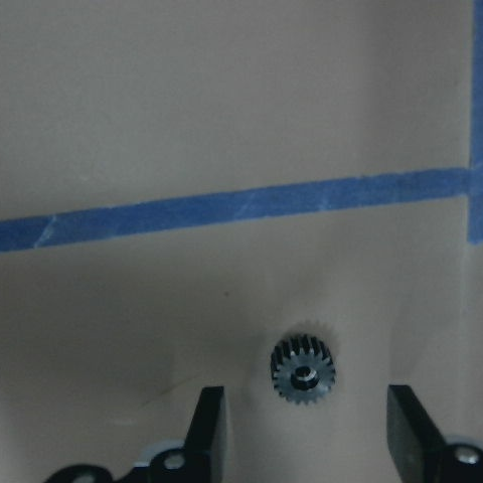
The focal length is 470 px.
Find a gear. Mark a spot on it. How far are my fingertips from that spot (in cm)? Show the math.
Where the fingertips would meet: at (305, 410), depth ≈ 16.0 cm
Gear: at (303, 372), depth ≈ 15.9 cm
Ahead = object depth - fingertip depth = 15.9 - 16.0 = -0.1 cm
Right of the fingertips ≈ -0.1 cm
Down from the fingertips ≈ -1.3 cm
Straight-line distance = sqrt(ahead^2 + right^2 + down^2) = sqrt((-0.1)^2 + (-0.1)^2 + (-1.3)^2) = 1.3 cm
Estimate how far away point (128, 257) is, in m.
0.15
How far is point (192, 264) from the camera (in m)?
0.15
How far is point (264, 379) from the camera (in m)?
0.17
